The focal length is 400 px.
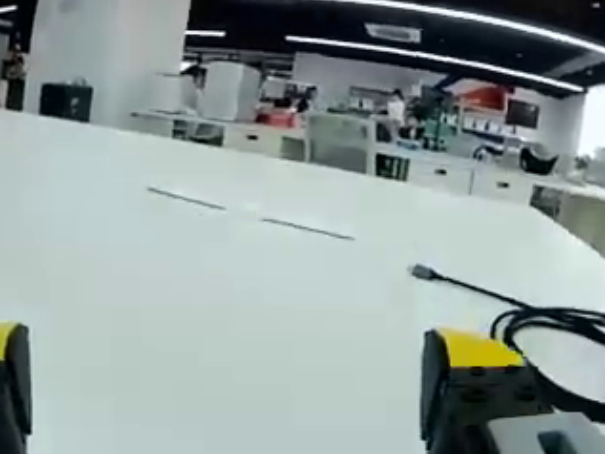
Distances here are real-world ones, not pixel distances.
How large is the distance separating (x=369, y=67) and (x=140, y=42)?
3205 millimetres

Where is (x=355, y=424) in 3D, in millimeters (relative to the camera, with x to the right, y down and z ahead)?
(30, 98, 183)

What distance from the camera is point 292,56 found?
17.026 feet

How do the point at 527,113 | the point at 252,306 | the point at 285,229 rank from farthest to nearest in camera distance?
the point at 527,113, the point at 285,229, the point at 252,306

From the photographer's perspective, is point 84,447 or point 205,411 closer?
point 84,447

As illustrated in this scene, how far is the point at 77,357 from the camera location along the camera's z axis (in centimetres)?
17.9

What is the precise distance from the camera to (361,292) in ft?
1.126

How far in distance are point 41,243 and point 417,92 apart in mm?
5452

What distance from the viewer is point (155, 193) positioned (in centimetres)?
53.5

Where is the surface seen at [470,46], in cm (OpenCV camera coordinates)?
(237.9, -228.5, 474.3)

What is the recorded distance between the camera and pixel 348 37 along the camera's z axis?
186.25 inches

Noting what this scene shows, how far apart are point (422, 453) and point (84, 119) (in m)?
3.185

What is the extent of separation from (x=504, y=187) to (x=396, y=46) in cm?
331.3

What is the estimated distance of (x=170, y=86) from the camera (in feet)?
8.971

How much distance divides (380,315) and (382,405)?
4.36 inches

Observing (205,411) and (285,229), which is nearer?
(205,411)

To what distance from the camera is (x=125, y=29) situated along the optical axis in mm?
2679

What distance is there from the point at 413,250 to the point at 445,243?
0.276 ft

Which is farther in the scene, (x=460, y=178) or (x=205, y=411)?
(x=460, y=178)

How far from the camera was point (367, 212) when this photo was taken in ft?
2.163

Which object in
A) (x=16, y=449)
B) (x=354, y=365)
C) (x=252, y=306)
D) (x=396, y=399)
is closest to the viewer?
(x=16, y=449)

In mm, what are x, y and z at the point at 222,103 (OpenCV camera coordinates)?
(-526, -820, 2566)

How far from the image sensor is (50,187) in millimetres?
448
